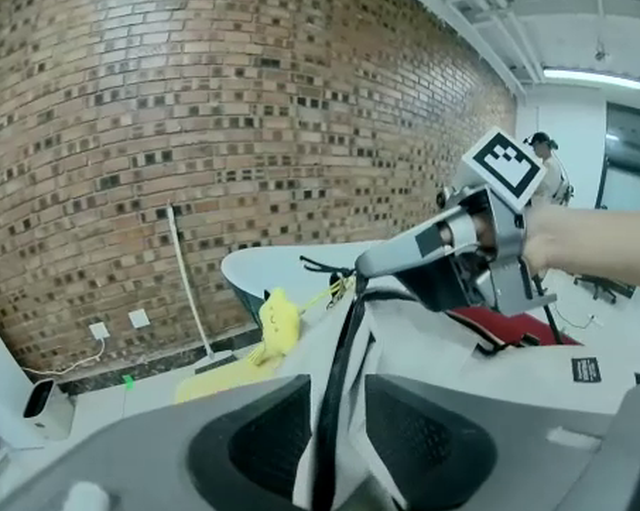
What's the front-to-back distance from the surface at (182, 141) to the surface at (382, 171), relative to the camera (meters)?
Answer: 0.567 meters
What's the front-to-back distance from the surface at (452, 257) to the surface at (293, 137), relative to the camera (meters)?
Answer: 0.841 meters
What's the front-to-back distance from the surface at (157, 374) to the surface at (389, 181), relative to the camera (meters)?
Answer: 0.414 meters
what depth is the surface at (215, 332) at
Measure in meters.
Answer: 1.149 meters
Straight-line distance, the surface at (182, 141) to the surface at (157, 374) (meters)?
Answer: 1.276 meters
